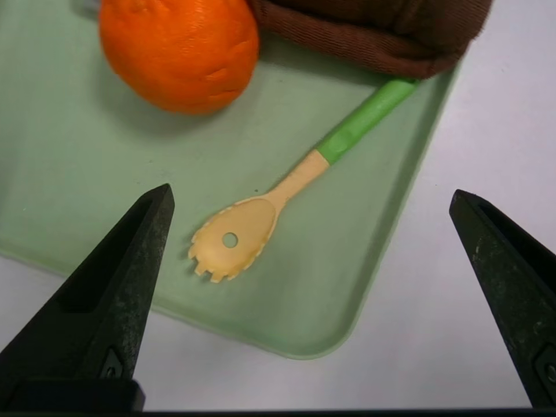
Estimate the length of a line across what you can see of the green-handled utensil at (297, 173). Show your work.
Real size ≈ 16.5 cm
Opposite edges: (197, 274), (391, 80)
Size in pixels = √((391 − 197)² + (274 − 80)²) = 274 px
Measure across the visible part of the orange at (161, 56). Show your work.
Real size ≈ 7.0 cm
Opposite edges: (106, 56), (257, 56)
Size in pixels = 257 − 106 = 151 px
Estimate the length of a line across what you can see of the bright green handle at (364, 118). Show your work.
Real size ≈ 6.7 cm
Opposite edges: (323, 156), (406, 80)
Size in pixels = √((406 − 323)² + (156 − 80)²) = 113 px
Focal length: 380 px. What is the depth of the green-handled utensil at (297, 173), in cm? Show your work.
Distance = focal length × real size ÷ size in pixels = 380 × 16.5 ÷ 274 = 22.9 cm
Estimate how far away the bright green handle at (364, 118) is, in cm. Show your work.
Distance = focal length × real size ÷ size in pixels = 380 × 6.7 ÷ 113 = 22.5 cm
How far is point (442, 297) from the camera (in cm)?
24.3
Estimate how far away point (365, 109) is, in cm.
22.0
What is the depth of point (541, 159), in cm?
23.8
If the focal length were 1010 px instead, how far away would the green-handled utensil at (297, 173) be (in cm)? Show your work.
Distance = focal length × real size ÷ size in pixels = 1010 × 16.5 ÷ 274 = 60.8 cm
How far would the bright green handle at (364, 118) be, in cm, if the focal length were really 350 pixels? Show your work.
Distance = focal length × real size ÷ size in pixels = 350 × 6.7 ÷ 113 = 20.8 cm
